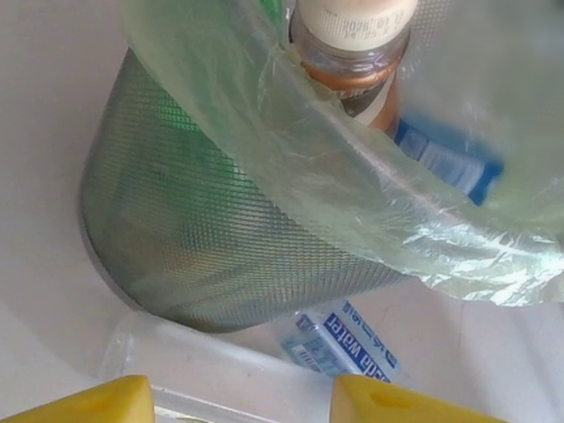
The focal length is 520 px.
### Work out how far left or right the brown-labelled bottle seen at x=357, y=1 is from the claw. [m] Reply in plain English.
Should be 0.03 m right.

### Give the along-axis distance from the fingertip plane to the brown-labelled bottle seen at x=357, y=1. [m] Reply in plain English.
0.07 m forward.

